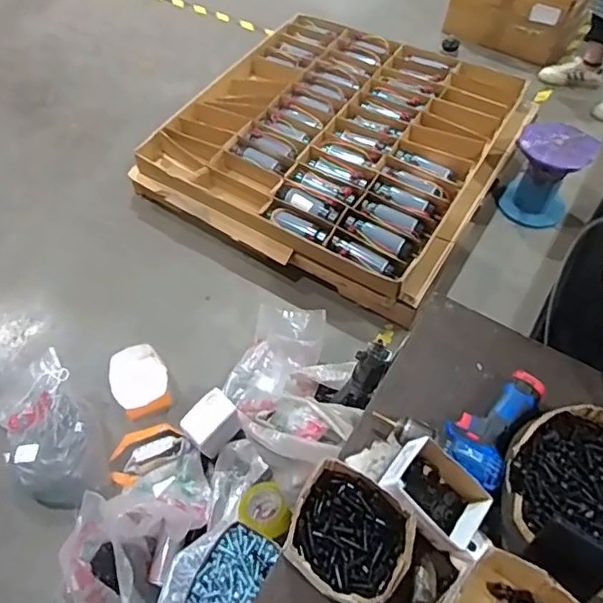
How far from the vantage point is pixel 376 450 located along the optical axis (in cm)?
85.4

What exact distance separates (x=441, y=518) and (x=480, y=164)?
1374 mm

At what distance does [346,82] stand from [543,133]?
733 millimetres

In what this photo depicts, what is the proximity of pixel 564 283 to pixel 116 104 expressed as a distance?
73.18 inches

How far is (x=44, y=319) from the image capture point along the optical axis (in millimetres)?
1714

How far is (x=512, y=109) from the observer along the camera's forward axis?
6.590 ft

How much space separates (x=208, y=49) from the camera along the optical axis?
95.30 inches

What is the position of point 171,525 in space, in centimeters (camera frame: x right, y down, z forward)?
(-30.9, 51.9, 133.4)

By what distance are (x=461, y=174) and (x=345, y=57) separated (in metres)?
0.76

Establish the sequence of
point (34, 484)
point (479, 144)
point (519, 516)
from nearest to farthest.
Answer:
point (519, 516), point (34, 484), point (479, 144)

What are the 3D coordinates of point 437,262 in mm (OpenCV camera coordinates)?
(415, -127, 1758)

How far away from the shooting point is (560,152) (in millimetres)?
1791

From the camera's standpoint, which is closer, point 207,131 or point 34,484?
point 34,484

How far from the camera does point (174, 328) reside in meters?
1.80

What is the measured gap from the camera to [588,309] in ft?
3.62

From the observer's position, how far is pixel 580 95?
7.719 ft

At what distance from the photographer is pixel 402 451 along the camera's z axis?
0.82m

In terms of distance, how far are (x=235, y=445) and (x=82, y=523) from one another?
1.297ft

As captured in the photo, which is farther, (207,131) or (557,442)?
(207,131)

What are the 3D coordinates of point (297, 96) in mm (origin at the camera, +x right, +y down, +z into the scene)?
(-14, -776, 2027)

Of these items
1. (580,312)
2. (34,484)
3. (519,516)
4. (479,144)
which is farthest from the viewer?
(479,144)

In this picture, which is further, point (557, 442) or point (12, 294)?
point (12, 294)

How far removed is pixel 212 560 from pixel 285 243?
970 mm
